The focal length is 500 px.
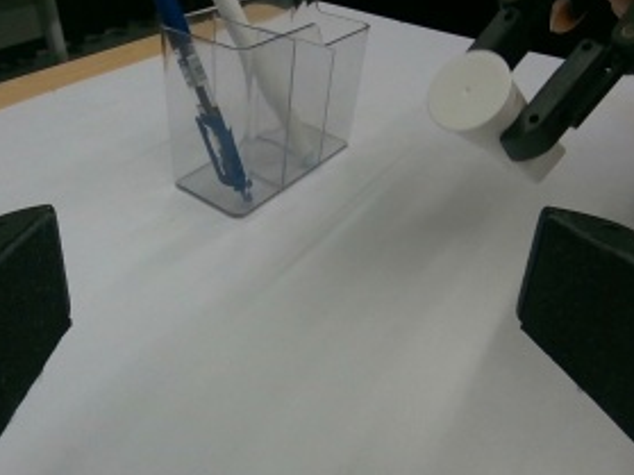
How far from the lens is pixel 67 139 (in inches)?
13.80

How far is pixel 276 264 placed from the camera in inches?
10.63

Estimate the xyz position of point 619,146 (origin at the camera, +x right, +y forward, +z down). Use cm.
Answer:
(23.2, 41.3, -7.0)

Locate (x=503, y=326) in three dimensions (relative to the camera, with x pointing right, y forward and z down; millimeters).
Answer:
(90, 252, 43)

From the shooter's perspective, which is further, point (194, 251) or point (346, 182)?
point (346, 182)

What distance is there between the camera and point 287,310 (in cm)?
24.6

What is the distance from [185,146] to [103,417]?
0.535ft

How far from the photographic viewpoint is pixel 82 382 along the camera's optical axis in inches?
7.88

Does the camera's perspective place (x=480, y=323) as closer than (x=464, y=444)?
No

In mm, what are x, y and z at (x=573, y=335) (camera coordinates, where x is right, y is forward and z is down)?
(41, 84, 16)

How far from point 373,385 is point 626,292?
6.07 inches

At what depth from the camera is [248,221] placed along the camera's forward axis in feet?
0.97

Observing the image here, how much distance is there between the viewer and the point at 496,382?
0.739 ft

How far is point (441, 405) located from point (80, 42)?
2532mm

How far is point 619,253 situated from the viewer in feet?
0.25

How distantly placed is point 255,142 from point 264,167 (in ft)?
0.07

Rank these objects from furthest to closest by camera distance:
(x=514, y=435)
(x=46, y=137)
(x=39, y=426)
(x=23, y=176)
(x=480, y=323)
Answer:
(x=46, y=137)
(x=23, y=176)
(x=480, y=323)
(x=514, y=435)
(x=39, y=426)

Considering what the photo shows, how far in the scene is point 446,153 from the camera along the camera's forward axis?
380mm

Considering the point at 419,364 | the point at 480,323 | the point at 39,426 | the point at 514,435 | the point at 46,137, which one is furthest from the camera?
the point at 46,137

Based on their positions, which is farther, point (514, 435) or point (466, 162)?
point (466, 162)

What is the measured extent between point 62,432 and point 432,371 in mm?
159

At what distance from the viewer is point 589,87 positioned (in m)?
0.18

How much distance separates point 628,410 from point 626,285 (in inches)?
0.71
